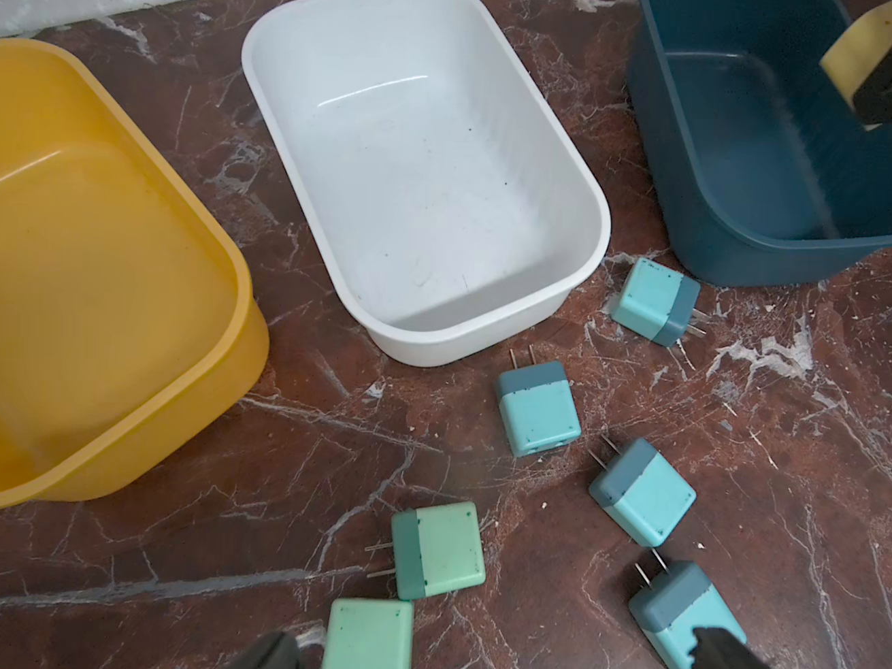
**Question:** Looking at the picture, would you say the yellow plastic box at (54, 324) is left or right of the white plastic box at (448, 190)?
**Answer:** Left.

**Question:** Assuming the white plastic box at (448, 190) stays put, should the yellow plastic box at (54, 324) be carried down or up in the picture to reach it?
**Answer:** Up.

